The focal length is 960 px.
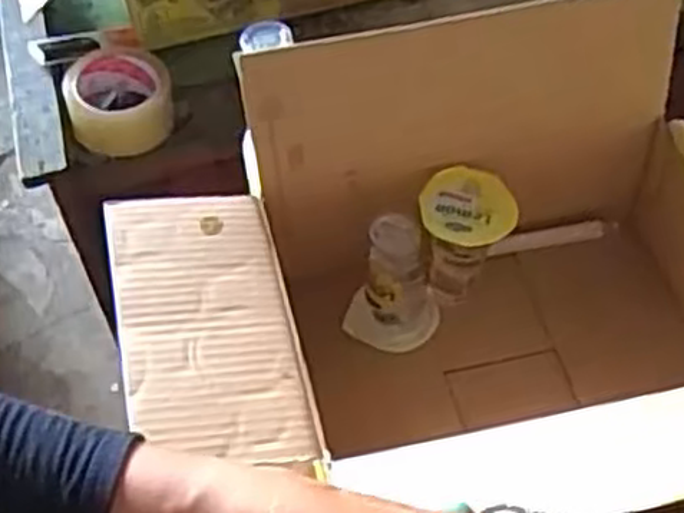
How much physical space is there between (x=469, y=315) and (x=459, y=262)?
0.234 feet

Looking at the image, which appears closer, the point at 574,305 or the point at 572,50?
the point at 572,50

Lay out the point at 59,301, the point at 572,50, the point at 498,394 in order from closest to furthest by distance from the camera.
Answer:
the point at 572,50
the point at 498,394
the point at 59,301

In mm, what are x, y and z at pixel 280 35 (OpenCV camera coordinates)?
(-47, -169, 728)

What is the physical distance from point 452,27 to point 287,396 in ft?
0.941

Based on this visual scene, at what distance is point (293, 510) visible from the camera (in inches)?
15.20

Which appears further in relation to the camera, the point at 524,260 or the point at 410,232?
the point at 524,260

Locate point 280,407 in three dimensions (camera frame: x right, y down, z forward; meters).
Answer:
(-0.041, 0.100, 0.633)

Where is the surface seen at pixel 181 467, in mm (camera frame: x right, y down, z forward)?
(-69, 91, 407)

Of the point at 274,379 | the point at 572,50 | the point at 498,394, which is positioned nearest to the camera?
the point at 274,379

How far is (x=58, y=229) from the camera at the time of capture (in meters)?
1.741

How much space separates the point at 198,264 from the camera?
0.689 m

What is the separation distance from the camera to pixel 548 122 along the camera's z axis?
76.1 cm

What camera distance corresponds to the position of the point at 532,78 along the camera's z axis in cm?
72.8

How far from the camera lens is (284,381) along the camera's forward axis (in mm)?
644

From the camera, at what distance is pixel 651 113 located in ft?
2.504

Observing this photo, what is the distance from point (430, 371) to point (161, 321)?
25.2cm

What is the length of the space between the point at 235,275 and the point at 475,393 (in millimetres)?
238

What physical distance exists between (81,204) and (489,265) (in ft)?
1.253

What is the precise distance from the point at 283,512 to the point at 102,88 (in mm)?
627

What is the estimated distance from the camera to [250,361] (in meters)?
0.645

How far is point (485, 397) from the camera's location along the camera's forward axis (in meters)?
0.795
